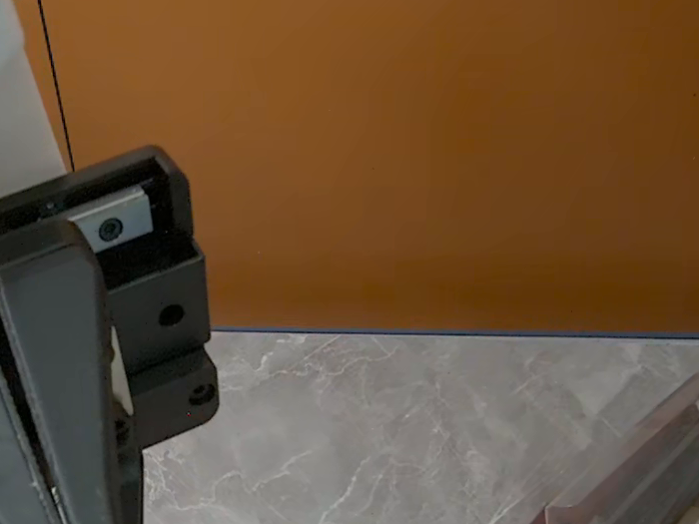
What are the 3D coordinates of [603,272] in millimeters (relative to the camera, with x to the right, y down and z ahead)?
(206, 15, 706)

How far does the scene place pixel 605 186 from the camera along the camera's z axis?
2.156 ft

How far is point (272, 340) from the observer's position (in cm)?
64.9

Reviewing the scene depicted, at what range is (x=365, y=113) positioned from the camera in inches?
23.64

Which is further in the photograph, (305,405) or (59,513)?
(305,405)

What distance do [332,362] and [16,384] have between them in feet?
1.724

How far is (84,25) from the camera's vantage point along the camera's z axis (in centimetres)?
53.3

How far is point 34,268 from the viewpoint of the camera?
0.125m

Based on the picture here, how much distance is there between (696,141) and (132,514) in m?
0.605

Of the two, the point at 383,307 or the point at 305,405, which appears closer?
the point at 305,405

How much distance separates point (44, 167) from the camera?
155 millimetres

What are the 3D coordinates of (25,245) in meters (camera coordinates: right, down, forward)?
(-0.067, -0.004, 0.130)

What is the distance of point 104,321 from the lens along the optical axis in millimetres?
124

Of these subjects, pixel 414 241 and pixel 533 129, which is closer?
pixel 533 129

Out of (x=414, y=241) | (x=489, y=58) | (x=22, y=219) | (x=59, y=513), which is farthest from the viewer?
(x=414, y=241)

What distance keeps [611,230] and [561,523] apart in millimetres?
300

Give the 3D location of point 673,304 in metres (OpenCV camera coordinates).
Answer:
(0.269, 0.043, 0.732)

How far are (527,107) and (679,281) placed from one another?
22.1cm

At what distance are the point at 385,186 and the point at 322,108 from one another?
0.089 metres

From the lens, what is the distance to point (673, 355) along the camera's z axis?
2.210 feet

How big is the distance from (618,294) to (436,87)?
261 mm

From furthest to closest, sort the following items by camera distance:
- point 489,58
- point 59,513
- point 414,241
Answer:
point 414,241
point 489,58
point 59,513

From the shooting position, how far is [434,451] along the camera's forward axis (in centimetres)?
56.8
